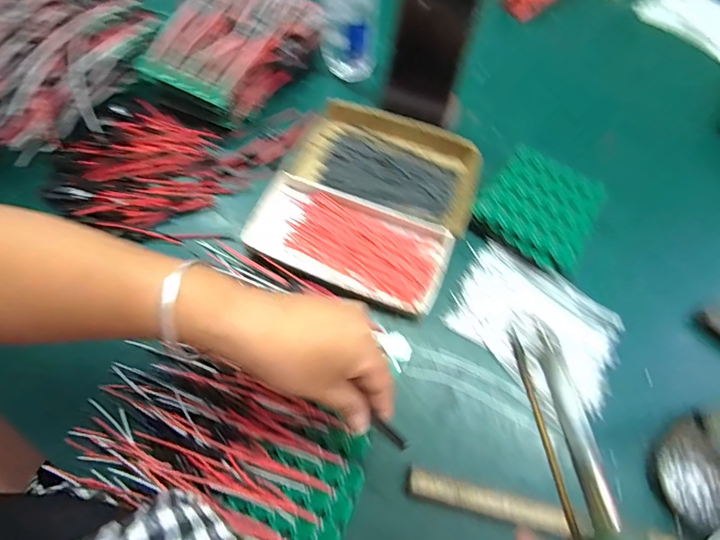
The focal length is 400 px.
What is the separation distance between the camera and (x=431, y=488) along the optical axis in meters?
0.312

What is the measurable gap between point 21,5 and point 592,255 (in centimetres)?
63.5

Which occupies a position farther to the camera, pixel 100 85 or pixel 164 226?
pixel 100 85

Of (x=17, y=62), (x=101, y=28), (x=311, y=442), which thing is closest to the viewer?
(x=311, y=442)

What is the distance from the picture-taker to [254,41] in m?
0.434

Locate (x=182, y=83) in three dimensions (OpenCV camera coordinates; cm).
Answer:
(-19.1, -20.2, 43.1)

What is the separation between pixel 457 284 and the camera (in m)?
0.394

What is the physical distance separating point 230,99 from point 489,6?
398 millimetres

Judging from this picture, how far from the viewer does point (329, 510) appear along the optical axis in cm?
30.9

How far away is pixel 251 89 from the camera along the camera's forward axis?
464 millimetres

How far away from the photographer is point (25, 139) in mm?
428

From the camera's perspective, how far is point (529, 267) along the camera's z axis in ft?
1.345

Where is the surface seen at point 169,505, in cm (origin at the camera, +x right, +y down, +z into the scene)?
(-11.0, 13.6, 23.0)

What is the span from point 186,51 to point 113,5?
107mm

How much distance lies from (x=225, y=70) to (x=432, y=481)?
450 millimetres

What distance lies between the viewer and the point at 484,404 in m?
0.354

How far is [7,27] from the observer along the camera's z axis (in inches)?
15.24

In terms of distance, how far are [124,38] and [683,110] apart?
2.189 feet

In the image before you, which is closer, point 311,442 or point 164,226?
point 311,442

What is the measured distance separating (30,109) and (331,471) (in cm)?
46.1

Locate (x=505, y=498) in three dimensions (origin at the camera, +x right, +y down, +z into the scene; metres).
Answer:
(0.115, 0.181, 0.315)

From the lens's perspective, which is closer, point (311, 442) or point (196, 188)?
point (311, 442)

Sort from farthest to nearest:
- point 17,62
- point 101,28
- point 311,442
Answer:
point 101,28 > point 17,62 > point 311,442
